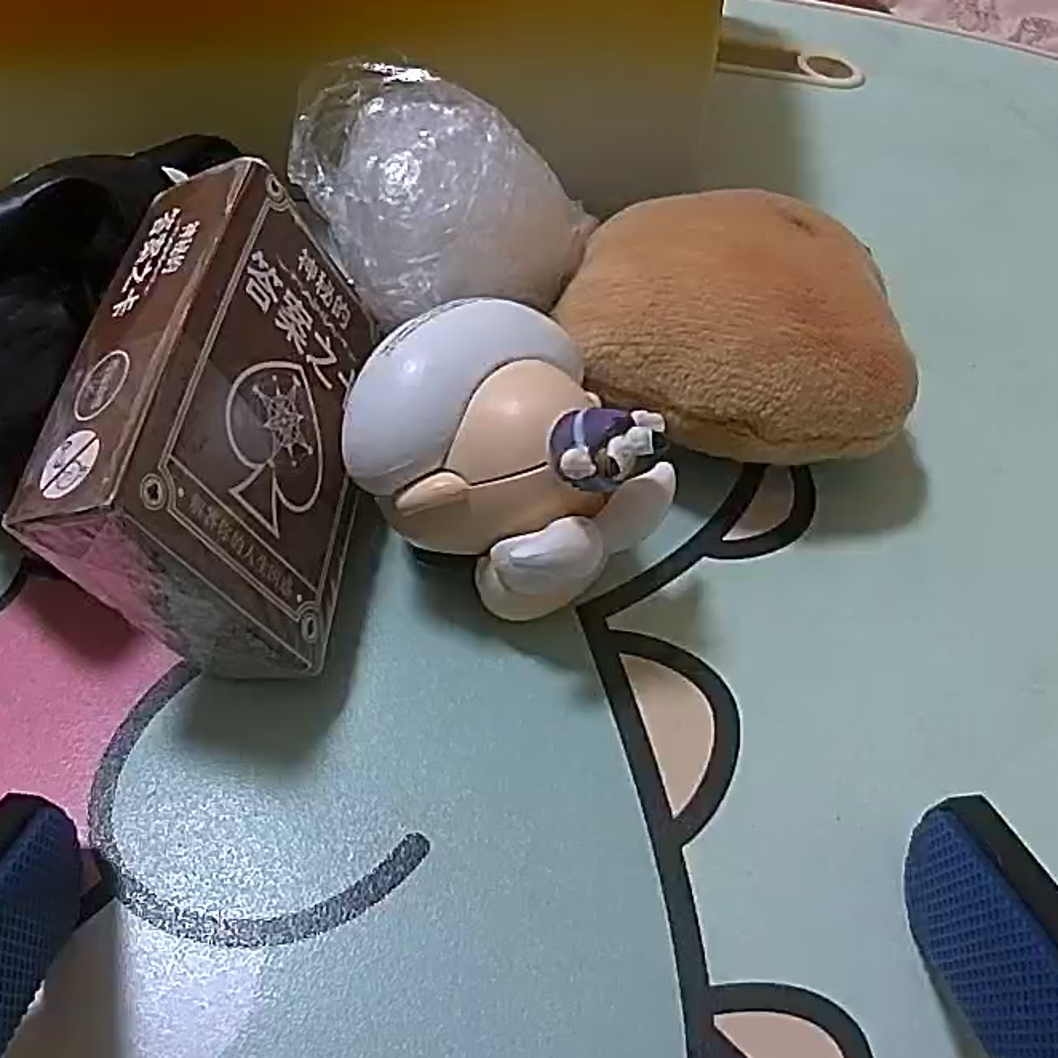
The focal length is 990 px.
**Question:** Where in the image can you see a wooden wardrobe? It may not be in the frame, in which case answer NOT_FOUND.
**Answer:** NOT_FOUND

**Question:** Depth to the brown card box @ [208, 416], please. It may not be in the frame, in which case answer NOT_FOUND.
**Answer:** Somewhere near 105 mm.

